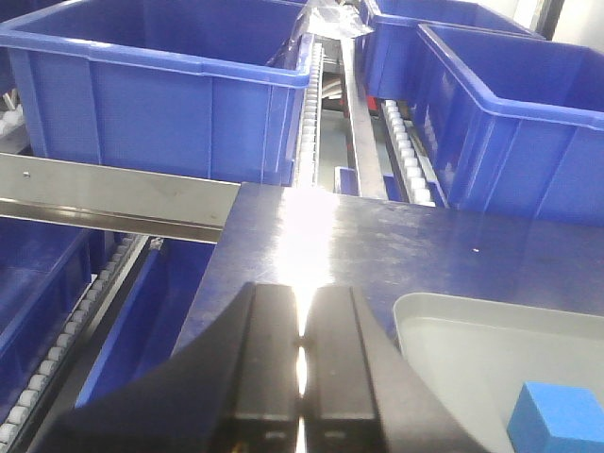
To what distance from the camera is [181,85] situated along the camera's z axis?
511mm

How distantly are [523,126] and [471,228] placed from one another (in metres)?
0.12

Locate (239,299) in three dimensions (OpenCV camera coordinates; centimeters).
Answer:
(-1.3, 2.2, 11.1)

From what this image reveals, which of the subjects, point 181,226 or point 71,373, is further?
point 71,373

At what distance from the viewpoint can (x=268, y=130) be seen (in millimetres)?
537

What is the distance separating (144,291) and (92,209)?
421mm

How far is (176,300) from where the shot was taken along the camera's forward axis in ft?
3.82

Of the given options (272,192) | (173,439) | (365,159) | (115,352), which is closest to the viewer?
(173,439)

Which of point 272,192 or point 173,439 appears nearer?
point 173,439

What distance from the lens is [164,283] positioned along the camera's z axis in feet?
3.75

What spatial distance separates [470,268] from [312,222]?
16.3 cm

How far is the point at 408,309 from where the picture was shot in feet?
1.20

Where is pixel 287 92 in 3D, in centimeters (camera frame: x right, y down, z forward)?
(-0.6, -12.3, 50.3)

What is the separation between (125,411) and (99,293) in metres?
1.23

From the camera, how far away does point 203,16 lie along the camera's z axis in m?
0.87

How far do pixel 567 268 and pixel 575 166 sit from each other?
0.429ft

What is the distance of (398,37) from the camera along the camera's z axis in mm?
855

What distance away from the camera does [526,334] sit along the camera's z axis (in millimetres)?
369

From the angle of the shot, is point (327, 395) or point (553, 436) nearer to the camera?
point (327, 395)

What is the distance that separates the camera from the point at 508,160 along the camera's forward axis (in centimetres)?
53.2

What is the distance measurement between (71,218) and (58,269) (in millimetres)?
456

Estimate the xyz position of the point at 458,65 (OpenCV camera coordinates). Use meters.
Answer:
(0.212, -0.180, 0.601)

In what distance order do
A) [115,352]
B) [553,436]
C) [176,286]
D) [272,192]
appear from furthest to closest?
1. [176,286]
2. [115,352]
3. [272,192]
4. [553,436]
